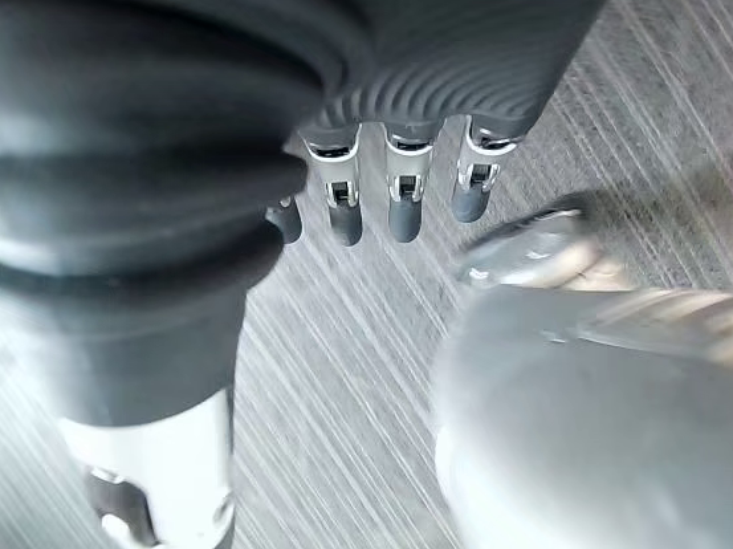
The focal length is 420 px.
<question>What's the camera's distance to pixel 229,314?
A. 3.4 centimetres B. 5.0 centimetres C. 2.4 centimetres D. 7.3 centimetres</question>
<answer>D</answer>
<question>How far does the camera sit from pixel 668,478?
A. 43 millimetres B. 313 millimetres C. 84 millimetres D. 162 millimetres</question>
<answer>D</answer>
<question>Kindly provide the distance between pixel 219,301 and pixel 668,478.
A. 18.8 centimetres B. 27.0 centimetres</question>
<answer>A</answer>
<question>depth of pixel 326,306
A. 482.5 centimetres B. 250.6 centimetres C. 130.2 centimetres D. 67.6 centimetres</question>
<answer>D</answer>
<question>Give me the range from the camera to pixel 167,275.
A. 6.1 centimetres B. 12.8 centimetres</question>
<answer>A</answer>
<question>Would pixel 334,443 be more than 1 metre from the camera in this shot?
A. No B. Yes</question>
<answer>A</answer>
